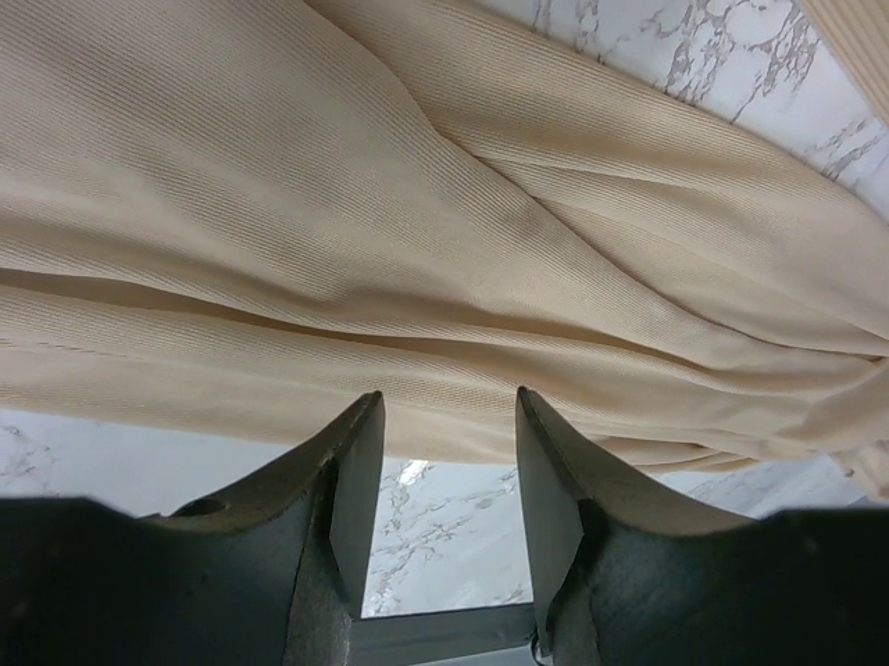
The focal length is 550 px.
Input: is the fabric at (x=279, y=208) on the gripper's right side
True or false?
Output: False
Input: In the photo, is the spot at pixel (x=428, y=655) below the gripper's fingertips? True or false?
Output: True
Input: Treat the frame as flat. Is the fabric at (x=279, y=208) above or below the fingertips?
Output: Above
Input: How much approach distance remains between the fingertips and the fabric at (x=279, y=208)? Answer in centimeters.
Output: 5.3 centimeters
